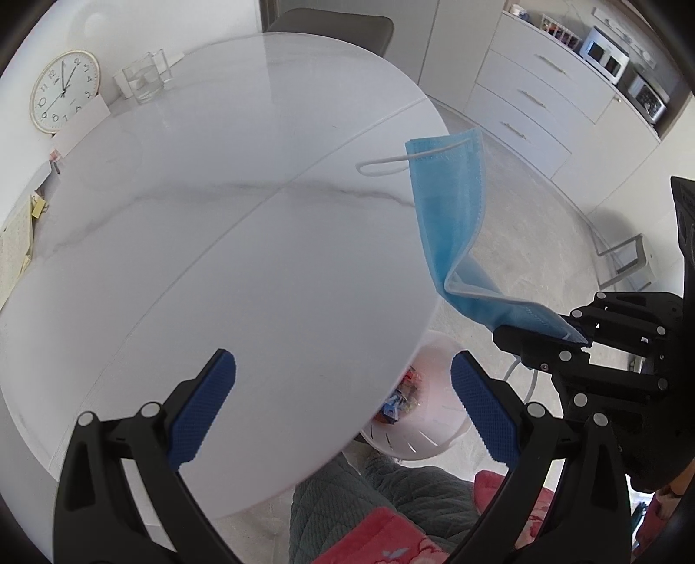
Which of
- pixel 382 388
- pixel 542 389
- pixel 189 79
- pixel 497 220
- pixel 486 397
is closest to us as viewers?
pixel 486 397

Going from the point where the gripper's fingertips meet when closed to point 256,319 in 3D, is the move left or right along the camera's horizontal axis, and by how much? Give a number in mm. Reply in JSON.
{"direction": "left", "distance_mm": 86}

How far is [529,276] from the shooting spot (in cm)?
114.4

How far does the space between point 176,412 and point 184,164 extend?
1.279 ft

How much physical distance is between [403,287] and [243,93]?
46.5 cm

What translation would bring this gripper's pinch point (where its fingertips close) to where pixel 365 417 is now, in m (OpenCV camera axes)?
(0.020, 0.090, 0.096)

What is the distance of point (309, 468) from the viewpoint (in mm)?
206

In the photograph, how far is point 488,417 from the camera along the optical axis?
0.072 m

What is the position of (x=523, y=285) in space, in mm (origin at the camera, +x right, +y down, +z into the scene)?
(899, 13, 1125)

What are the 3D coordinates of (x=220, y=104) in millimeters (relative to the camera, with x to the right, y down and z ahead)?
(-231, -337, 384)

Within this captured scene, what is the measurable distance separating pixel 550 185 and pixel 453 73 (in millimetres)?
1048

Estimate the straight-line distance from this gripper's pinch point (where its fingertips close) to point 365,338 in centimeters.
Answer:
12.6

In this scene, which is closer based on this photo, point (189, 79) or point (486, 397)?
point (486, 397)

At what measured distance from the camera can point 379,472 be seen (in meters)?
0.686

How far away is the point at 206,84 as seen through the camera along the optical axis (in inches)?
16.57

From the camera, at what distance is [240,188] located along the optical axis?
1.015ft

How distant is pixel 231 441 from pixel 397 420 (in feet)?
1.640

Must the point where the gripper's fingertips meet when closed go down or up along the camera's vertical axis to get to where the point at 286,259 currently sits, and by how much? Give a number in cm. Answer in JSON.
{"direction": "up", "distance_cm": 5.9}

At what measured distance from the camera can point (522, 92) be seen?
1.071m

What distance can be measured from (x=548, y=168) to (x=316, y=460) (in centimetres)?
207.6

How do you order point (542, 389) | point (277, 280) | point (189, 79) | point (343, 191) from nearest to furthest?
1. point (277, 280)
2. point (343, 191)
3. point (189, 79)
4. point (542, 389)

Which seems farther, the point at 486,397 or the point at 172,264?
the point at 172,264

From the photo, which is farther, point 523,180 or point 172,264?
point 523,180

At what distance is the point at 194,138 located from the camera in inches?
13.69

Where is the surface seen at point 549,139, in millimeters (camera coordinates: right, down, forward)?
(1352, -947, 1173)

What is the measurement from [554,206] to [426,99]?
5.197 ft

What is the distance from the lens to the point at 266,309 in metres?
0.259
